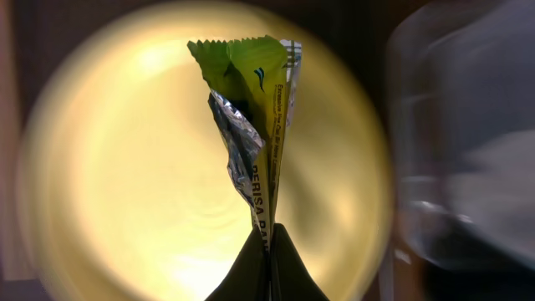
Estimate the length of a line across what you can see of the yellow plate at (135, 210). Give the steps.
Physical size ≈ 21.3 cm
Edges: (25, 152), (385, 151)
Apparent size = √((385 - 25)² + (152 - 151)²) = 360 px
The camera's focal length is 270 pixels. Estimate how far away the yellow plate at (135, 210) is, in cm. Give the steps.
Depth = focal length · physical size / apparent size = 270 · 21.3 / 360 = 16.0 cm
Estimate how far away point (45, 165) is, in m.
0.145
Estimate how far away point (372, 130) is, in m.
0.150
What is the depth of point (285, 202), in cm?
15.4
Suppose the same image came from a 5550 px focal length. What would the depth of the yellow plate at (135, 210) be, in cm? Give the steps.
Depth = focal length · physical size / apparent size = 5550 · 21.3 / 360 = 328.4 cm
